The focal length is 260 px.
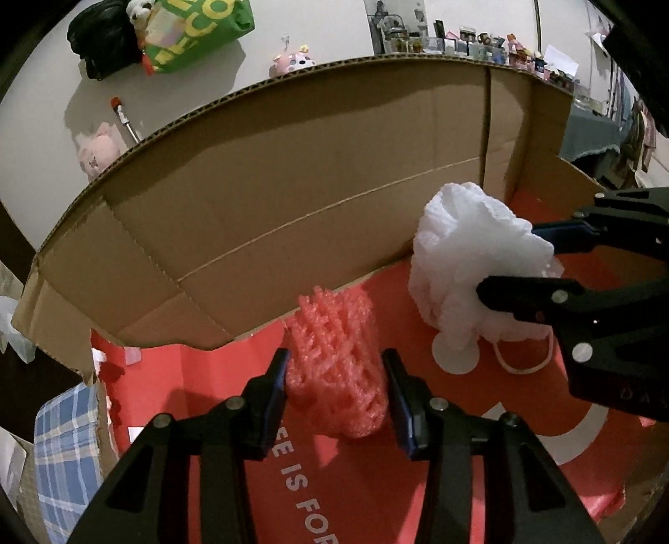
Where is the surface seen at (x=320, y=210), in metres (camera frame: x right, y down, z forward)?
(-0.008, -0.041, 0.126)

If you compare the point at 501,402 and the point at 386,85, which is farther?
the point at 501,402

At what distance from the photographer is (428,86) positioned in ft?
0.301

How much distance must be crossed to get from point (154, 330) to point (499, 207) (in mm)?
204

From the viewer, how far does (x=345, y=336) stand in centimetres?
10.0

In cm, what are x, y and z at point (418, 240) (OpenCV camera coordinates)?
(4.2, -2.5, 12.2)

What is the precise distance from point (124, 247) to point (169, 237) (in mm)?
24

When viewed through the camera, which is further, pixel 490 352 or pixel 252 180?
pixel 490 352

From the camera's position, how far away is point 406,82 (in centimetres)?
8.8

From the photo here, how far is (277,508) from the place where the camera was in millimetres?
101

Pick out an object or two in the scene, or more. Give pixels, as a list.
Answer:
- green shopping bag [196, 31]
- black bag [104, 38]

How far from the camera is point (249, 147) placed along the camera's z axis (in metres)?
0.089

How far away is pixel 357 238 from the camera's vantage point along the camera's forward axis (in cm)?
15.2

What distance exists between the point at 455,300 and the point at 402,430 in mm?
63

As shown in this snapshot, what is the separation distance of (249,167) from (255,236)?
3.6 cm

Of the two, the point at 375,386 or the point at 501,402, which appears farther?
the point at 501,402

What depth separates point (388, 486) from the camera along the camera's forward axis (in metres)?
0.102

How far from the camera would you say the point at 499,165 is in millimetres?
148
